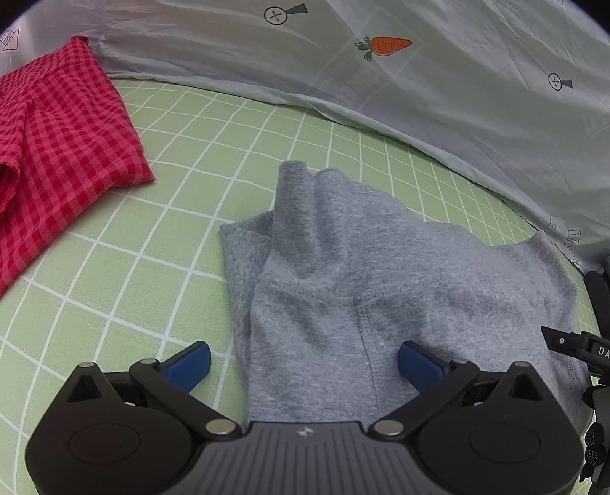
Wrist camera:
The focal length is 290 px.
Which is further into the scene, pixel x=97, y=384 or pixel x=116, y=124? -> Between pixel x=116, y=124 and pixel x=97, y=384, the one that lies farther from the camera is pixel x=116, y=124.
Depth to pixel x=386, y=150, please. -> In this image, the depth of pixel x=386, y=150 is roughly 33.3 cm.
Distance from camera: which is greater, pixel x=154, y=388 or pixel x=255, y=213? -> Of the pair pixel x=154, y=388 and pixel x=255, y=213, the one farther out is pixel x=255, y=213.
How far from the camera would you say pixel x=363, y=109 is? -> In this image, the depth of pixel x=363, y=109 is roughly 33.7 cm.
Depth of pixel x=420, y=165 from the viewer? -> Pixel x=420, y=165 is at a depth of 34.4 cm.
How far is pixel x=420, y=165 from pixel x=363, y=109? -> The Euclidean distance from pixel x=420, y=165 to pixel x=363, y=109 measures 11.0 cm.
